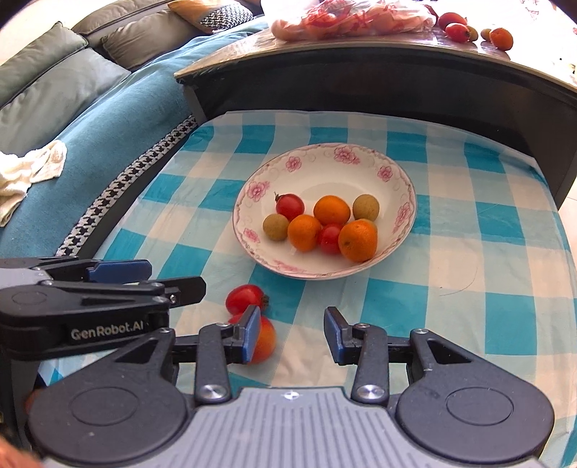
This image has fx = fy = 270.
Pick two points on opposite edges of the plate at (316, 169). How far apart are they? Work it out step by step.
Actual size ≈ 17.7 cm
Opposite edges: (233, 228), (415, 195)
Size in pixels = sqrt((415 - 233)^2 + (228 - 195)^2) = 185 px
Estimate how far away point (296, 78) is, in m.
0.309
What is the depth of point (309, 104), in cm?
34.0
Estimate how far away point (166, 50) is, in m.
0.857
